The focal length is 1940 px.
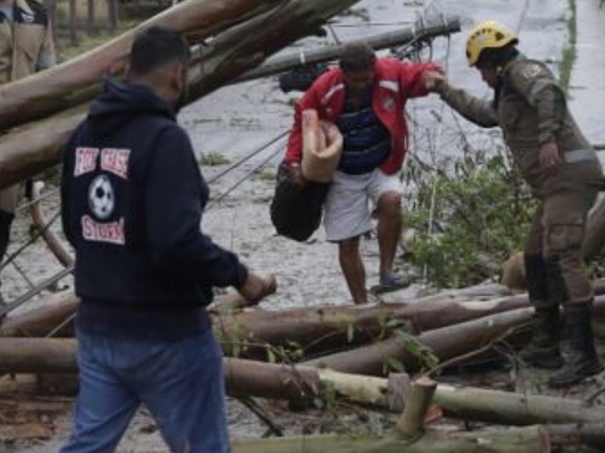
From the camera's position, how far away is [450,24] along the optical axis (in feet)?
38.3

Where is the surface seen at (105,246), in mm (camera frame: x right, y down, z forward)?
(-594, 60, 5877)

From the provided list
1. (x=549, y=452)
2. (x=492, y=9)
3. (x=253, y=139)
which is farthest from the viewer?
(x=492, y=9)

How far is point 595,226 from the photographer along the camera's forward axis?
1014 centimetres

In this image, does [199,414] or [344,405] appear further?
[344,405]

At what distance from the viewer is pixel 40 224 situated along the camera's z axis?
29.6ft

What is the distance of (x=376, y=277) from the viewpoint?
11765 millimetres

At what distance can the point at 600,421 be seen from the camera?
7961mm

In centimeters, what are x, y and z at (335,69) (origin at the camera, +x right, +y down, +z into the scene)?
(18, -86, 1059)

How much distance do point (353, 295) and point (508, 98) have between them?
5.31 feet

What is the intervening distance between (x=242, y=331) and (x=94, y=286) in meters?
2.70

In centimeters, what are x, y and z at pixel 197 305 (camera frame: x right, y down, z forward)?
(-32, 24, 592)

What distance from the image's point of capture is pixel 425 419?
7.39 metres

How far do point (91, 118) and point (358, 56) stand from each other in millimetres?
4512

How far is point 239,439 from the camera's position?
25.9 ft

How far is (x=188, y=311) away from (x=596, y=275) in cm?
511

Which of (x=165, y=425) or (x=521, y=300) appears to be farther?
(x=521, y=300)

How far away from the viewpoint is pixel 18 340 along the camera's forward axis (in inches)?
317

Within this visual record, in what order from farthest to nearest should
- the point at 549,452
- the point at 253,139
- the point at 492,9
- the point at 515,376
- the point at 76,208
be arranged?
the point at 492,9 → the point at 253,139 → the point at 515,376 → the point at 549,452 → the point at 76,208

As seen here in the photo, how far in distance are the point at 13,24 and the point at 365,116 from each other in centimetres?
196

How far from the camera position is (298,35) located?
8.16 meters

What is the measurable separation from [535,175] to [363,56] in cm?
130

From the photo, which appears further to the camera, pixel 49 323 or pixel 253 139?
pixel 253 139
